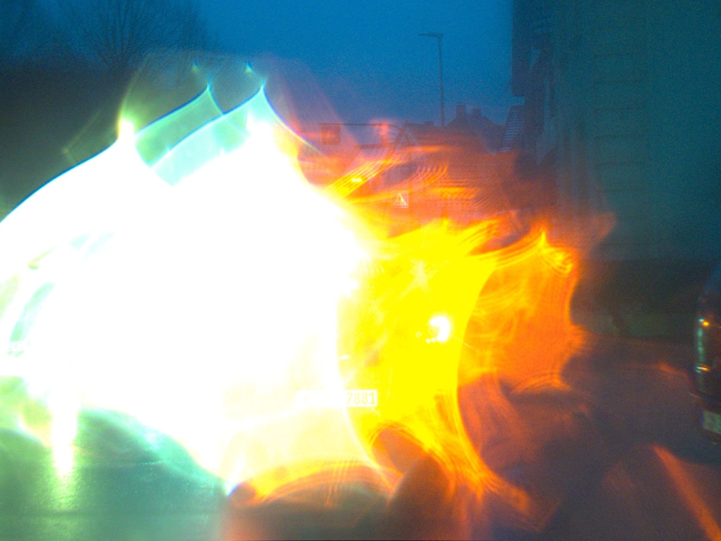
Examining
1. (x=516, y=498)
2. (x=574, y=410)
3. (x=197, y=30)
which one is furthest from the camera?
(x=197, y=30)

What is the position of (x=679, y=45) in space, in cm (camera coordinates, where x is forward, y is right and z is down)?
(2140, 443, -310)

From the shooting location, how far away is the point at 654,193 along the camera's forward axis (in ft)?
70.5

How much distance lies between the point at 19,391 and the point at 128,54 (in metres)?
36.3

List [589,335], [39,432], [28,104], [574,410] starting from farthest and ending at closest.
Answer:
[28,104] > [589,335] > [39,432] > [574,410]

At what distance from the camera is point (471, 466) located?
31.8ft

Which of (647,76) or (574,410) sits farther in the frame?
(647,76)

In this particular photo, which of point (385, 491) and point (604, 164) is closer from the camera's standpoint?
point (385, 491)

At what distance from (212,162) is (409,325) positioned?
68.1 metres

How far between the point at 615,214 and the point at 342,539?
12751mm

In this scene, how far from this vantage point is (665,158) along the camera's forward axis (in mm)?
21415

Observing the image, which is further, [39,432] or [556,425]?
[39,432]

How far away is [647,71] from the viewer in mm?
21481

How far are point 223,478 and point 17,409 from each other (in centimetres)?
798

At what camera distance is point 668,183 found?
21372 millimetres

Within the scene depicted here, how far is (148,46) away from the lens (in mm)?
52158

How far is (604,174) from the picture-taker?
75.6ft

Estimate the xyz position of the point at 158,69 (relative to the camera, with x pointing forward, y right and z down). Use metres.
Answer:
(52.79, -6.92, -6.84)

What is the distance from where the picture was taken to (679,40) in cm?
2140

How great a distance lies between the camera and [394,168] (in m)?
68.2

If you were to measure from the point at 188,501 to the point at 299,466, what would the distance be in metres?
0.78

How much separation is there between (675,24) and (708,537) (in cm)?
1486

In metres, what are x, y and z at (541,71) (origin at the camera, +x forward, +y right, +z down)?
(37.82, 4.45, -4.85)
